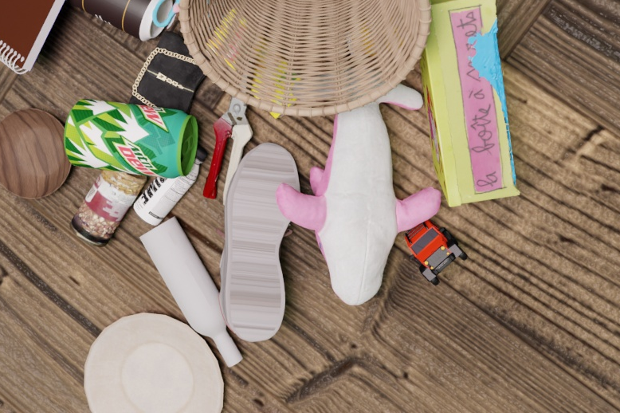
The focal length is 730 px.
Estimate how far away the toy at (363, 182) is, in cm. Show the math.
Endpoints: (403, 85), (348, 304)
Actual size ≈ 26.0 cm
Apparent size = √((403 - 348)² + (304 - 85)²) = 226 px
Distance from the camera = focal length × actual size / apparent size = 730 × 26.0 / 226 = 84.0 cm
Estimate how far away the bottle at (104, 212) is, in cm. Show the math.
Endpoints: (126, 173), (84, 240)
Actual size ≈ 10.2 cm
Apparent size = √((126 - 84)² + (240 - 173)²) = 79 px
Distance from the camera = focal length × actual size / apparent size = 730 × 10.2 / 79 = 94.3 cm
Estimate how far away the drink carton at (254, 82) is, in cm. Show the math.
Endpoints: (218, 25), (294, 104)
Actual size ≈ 13.5 cm
Apparent size = √((294 - 218)² + (104 - 25)²) = 110 px
Distance from the camera = focal length × actual size / apparent size = 730 × 13.5 / 110 = 89.6 cm
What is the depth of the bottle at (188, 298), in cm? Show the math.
Endpoints: (156, 226), (235, 363)
Actual size ≈ 19.9 cm
Apparent size = √((235 - 156)² + (363 - 226)²) = 158 px
Distance from the camera = focal length × actual size / apparent size = 730 × 19.9 / 158 = 91.9 cm
